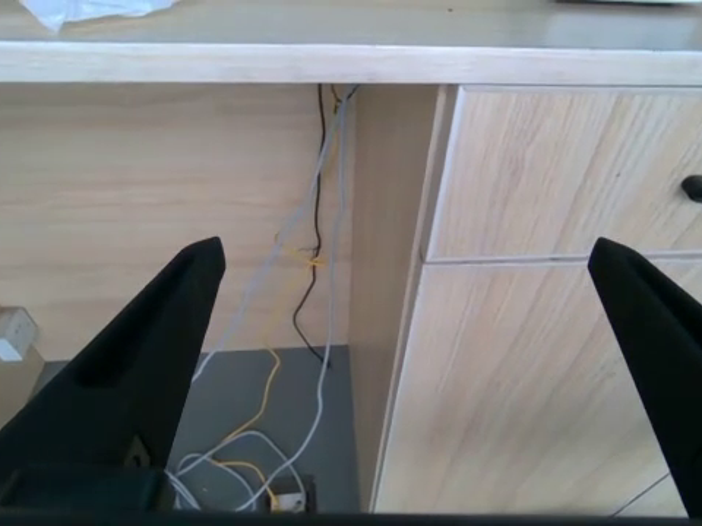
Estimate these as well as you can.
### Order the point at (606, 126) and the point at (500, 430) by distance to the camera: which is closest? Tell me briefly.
It looks like the point at (606, 126) is nearer.

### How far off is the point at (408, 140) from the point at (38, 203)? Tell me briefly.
They're about 737 mm apart.

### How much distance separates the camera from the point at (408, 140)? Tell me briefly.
The point at (408, 140) sits about 356 mm away.

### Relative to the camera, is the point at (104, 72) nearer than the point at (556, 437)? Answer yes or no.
yes

